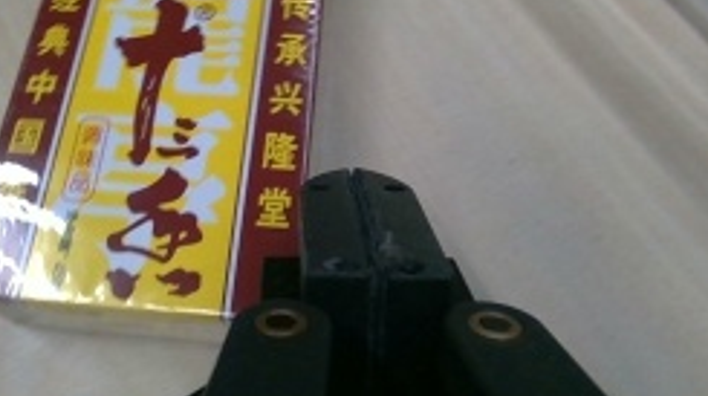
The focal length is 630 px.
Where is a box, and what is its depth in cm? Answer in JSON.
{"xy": [137, 209], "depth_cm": 11.5}
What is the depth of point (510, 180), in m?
0.13
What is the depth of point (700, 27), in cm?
14.4
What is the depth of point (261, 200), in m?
0.11
